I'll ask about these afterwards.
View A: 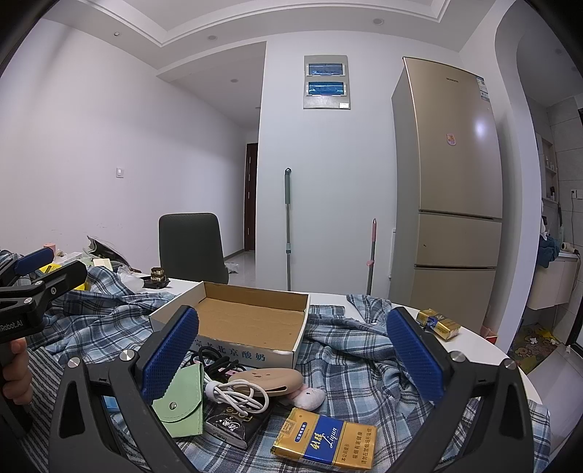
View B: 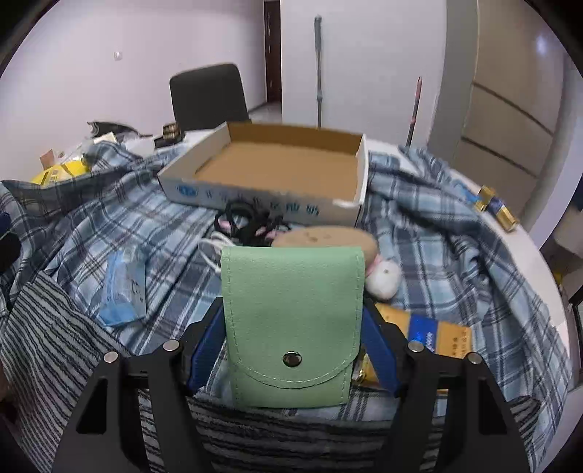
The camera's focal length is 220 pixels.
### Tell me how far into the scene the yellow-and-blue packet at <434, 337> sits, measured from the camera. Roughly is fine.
12 centimeters

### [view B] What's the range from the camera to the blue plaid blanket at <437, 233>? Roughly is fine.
21 centimeters

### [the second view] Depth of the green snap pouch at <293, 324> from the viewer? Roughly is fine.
10 centimeters

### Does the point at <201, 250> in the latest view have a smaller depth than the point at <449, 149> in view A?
yes

